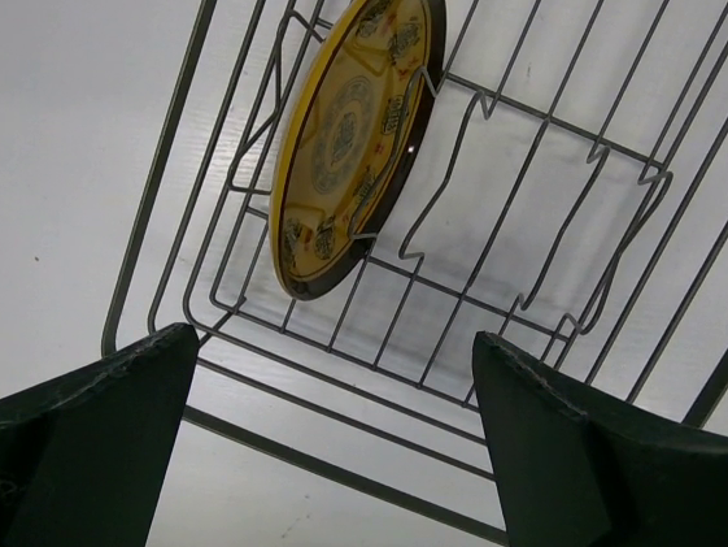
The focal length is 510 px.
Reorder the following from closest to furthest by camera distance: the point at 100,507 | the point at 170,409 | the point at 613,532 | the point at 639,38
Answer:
the point at 613,532 → the point at 100,507 → the point at 170,409 → the point at 639,38

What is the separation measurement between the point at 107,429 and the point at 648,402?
0.348 meters

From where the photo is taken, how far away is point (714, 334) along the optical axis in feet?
1.088

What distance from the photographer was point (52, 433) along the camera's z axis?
0.080 meters

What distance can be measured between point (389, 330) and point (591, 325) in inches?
5.05

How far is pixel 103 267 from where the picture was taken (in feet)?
1.083

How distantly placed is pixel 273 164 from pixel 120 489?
23.6 centimetres

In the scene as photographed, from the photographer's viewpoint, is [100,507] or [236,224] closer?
[100,507]

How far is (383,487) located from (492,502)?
78 millimetres

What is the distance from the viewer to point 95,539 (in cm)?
9.3

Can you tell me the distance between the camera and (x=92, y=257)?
329mm

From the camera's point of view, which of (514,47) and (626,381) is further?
(626,381)

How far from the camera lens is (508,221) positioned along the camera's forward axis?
1.039ft

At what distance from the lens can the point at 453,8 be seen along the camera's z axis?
29.0cm

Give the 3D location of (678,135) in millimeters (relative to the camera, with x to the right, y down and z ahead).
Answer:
(184, -81, 303)

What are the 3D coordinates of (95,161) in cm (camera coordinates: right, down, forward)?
(-17.0, -7.1, 31.6)

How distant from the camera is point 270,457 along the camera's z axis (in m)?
0.357

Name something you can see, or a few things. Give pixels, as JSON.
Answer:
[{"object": "silver wire dish rack", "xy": [546, 213]}]
